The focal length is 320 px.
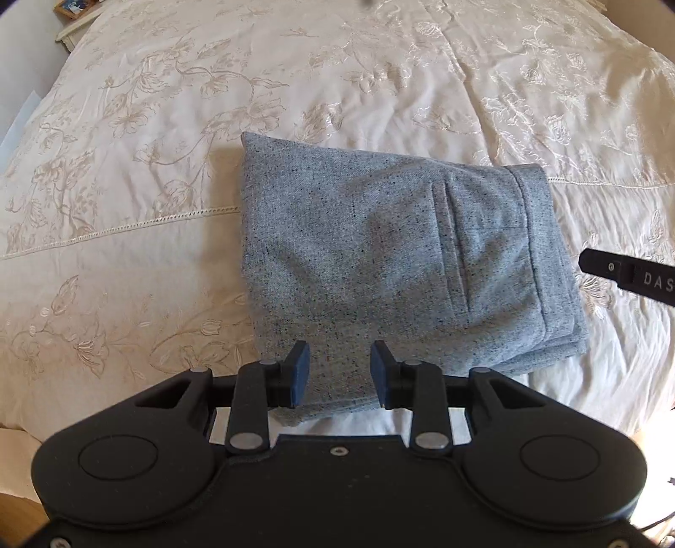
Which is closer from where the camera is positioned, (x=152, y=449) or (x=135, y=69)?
(x=152, y=449)

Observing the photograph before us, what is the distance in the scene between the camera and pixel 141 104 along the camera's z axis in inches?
12.43

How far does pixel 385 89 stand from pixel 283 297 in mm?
272

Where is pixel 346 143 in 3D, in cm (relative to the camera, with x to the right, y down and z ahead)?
(0.3, -13.5, 28.9)

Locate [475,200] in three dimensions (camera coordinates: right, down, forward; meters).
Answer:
(0.106, -0.064, 0.231)

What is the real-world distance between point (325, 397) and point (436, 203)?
0.165 meters

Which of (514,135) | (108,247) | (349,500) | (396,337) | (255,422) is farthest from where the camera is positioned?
(514,135)

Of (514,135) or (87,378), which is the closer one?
(87,378)

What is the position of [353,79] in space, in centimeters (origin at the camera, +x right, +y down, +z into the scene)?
(1.2, -24.3, 32.4)

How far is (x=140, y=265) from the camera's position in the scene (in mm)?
251

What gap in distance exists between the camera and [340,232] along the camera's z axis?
9.71 inches

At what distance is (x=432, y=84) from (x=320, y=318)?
12.52 inches

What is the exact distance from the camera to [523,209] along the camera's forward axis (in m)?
0.230

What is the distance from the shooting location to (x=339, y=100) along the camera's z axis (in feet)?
1.018

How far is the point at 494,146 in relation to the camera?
29.8 centimetres

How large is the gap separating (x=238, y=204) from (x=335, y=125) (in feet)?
0.421

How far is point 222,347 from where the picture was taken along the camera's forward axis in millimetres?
232

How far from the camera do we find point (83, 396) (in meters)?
0.207

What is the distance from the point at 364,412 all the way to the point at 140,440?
190 mm

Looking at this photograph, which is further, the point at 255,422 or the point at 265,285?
the point at 265,285

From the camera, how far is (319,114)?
0.993ft

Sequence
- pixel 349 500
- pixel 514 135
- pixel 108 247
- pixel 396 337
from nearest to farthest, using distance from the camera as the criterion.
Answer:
1. pixel 349 500
2. pixel 396 337
3. pixel 108 247
4. pixel 514 135

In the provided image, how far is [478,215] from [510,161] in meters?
0.127
